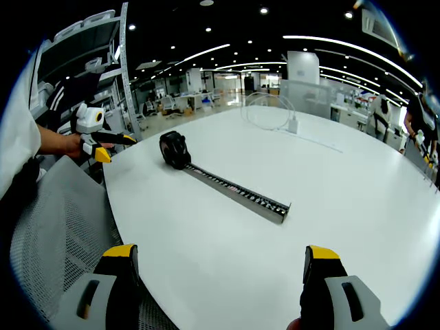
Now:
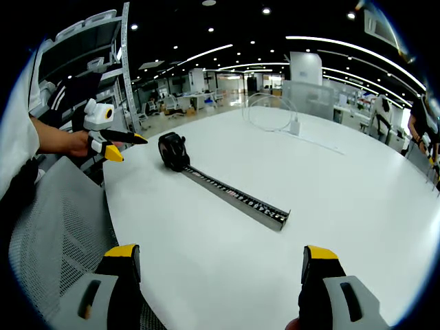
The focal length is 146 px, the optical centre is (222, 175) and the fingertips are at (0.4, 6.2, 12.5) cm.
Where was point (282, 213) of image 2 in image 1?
[283, 206]
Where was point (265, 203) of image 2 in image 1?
[266, 198]
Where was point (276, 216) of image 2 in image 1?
[277, 209]
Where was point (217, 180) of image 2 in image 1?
[219, 177]
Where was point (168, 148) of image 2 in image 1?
[170, 147]
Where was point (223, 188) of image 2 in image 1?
[224, 184]
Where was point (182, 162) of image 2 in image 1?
[183, 160]
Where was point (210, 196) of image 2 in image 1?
[211, 193]
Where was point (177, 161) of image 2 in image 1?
[178, 159]
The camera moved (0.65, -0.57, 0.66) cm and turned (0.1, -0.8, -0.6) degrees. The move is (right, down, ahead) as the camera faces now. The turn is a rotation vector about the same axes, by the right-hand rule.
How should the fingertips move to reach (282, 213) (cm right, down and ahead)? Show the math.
Same point in image 1: (283, 206)
Lens distortion: small
With the camera's turn undone = (283, 206) rotated by (-0.1, 0.8, 0.6) degrees = (285, 207)
Shift in y = 207 − 213 = -6 px, too small to triangulate
Depth by eye ≈ 19.1 cm
Right of the camera ≈ 8.6 cm
Down from the camera ≈ 5.4 cm
From the fingertips = (right, down, depth) − fingertips = (8.6, 5.4, 19.1) − (0.4, 6.2, 12.5) = (8.2, -0.8, 6.6) cm
Between the fingers? no
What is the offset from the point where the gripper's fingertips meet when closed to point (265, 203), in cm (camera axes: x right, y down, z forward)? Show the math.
Same point in image 1: (266, 198)
Lens distortion: small
With the camera's turn undone = (266, 198) rotated by (-0.1, 0.8, 0.6) degrees = (268, 199)
Shift in y = 199 − 203 = -4 px, too small to triangulate
Depth by eye ≈ 21.1 cm
Right of the camera ≈ 6.6 cm
Down from the camera ≈ 4.3 cm
From the fingertips = (right, down, depth) − fingertips = (6.6, 4.3, 21.1) − (0.4, 6.2, 12.5) = (6.2, -1.9, 8.6) cm
Between the fingers? no
